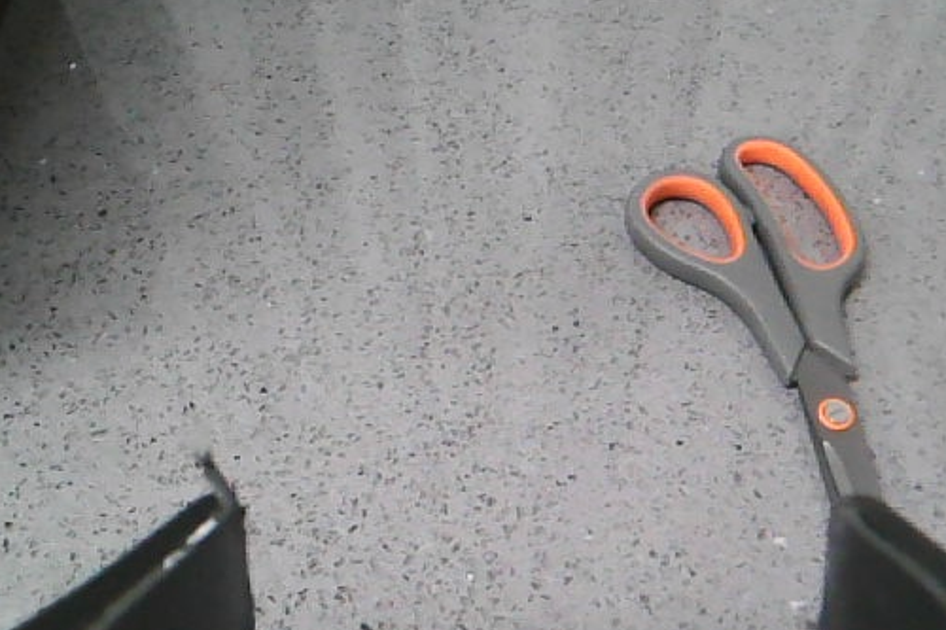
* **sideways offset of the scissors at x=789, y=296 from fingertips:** right: 3.2 inches
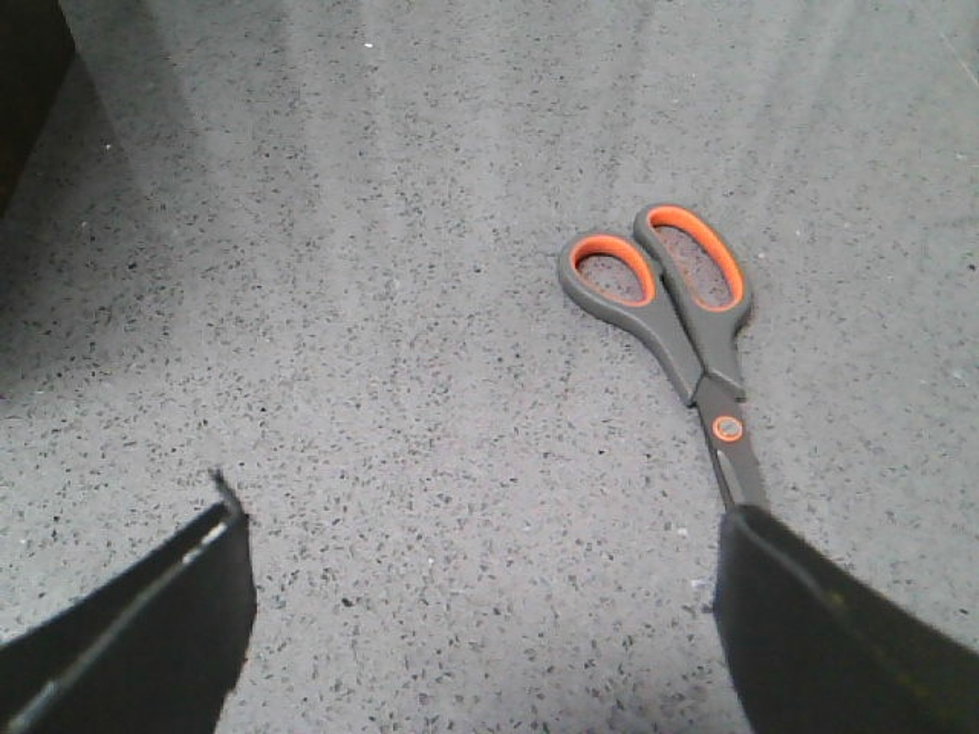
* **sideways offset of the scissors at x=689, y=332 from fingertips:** right: 3.2 inches
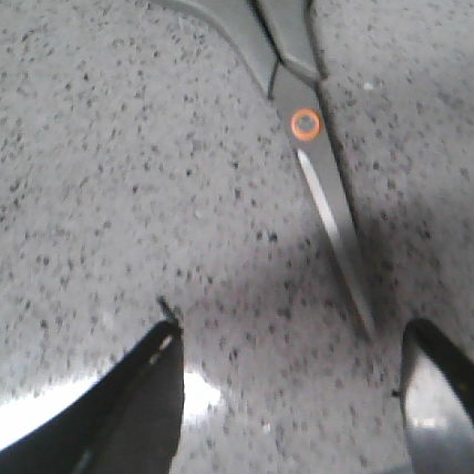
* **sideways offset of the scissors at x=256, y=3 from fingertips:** left: 0.6 inches
